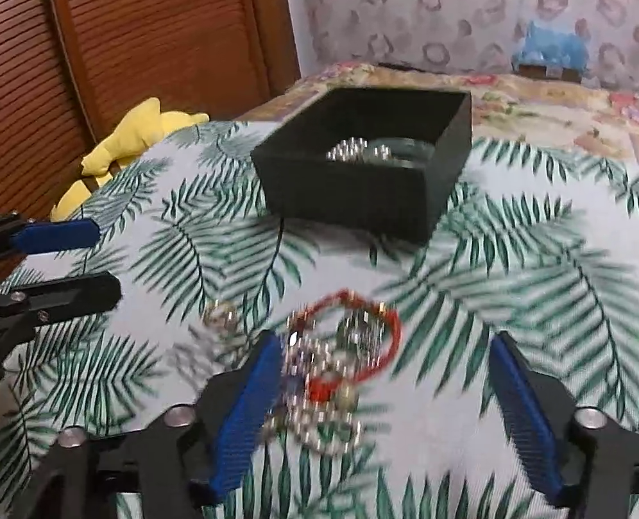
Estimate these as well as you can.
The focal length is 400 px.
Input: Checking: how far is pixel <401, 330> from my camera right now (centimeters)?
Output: About 20.3 cm
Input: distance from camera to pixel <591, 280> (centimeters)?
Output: About 19.1 cm
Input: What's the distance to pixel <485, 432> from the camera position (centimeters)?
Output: About 15.0 cm
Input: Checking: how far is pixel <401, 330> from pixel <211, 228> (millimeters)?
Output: About 184 mm
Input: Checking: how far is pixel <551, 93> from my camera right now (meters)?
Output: About 1.040 m
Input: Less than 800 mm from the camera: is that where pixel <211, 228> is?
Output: Yes
